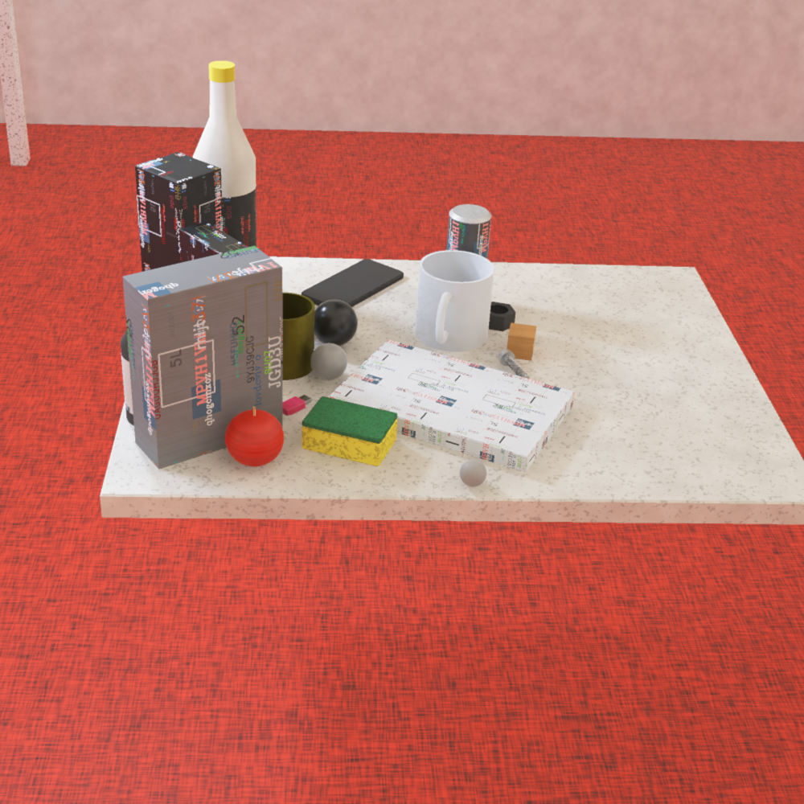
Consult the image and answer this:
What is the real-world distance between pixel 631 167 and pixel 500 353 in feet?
8.14

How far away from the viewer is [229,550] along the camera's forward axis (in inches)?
85.08

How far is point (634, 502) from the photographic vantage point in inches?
50.51

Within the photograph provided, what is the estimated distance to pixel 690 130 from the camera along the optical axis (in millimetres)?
4047

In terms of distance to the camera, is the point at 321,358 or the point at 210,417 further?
the point at 321,358

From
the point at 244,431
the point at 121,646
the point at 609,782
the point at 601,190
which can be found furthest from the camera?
the point at 601,190

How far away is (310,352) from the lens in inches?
57.20

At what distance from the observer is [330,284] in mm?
1646

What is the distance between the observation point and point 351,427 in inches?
51.47

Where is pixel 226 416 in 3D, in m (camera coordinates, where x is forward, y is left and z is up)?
(1.305, 0.184, -0.016)

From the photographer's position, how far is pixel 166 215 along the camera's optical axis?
141.8cm

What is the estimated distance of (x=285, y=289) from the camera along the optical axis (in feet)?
5.39

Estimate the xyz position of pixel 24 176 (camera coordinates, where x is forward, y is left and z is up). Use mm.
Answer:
(3519, 1064, 636)

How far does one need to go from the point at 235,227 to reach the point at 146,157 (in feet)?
7.46

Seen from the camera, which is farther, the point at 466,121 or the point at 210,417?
the point at 466,121

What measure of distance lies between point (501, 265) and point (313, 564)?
0.68m

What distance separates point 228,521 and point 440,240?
1.31 metres
